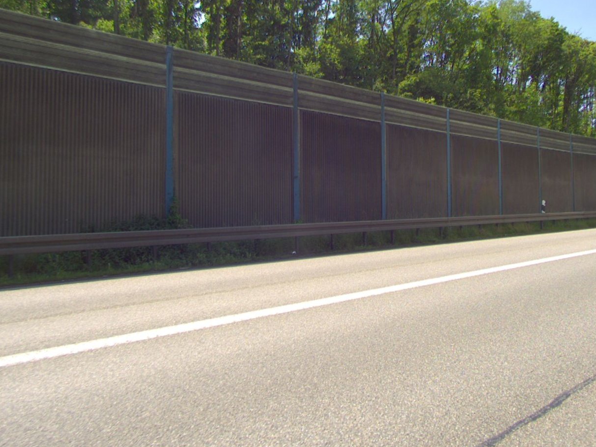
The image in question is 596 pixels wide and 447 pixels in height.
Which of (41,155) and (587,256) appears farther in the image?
(587,256)

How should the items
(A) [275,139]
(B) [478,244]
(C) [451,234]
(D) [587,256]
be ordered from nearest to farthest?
(D) [587,256] < (A) [275,139] < (B) [478,244] < (C) [451,234]

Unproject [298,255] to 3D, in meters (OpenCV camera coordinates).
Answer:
(0.02, 0.77, 12.41)

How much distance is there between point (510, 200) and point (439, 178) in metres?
5.49

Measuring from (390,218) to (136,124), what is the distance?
925 cm

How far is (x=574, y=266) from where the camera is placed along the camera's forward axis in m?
10.3

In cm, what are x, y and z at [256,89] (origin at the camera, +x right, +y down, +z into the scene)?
(-115, -357, 1336)

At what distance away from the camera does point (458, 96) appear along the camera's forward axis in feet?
232

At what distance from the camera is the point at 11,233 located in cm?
958

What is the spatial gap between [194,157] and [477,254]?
743 centimetres

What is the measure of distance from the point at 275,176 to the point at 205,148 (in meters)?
2.28

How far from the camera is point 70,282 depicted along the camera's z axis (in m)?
8.26

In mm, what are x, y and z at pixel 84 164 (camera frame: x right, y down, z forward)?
(-4570, -1229, 10430)

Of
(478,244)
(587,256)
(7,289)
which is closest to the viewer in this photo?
(7,289)

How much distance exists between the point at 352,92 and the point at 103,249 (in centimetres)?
932

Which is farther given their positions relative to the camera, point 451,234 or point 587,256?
point 451,234

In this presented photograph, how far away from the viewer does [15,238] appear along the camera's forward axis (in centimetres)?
845

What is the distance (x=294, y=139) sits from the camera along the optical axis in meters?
14.3

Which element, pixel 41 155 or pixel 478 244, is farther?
pixel 478 244

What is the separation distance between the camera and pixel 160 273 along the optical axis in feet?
29.9

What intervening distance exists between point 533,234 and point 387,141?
6.97 m

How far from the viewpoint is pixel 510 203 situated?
73.2 feet

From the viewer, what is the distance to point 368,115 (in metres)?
16.4
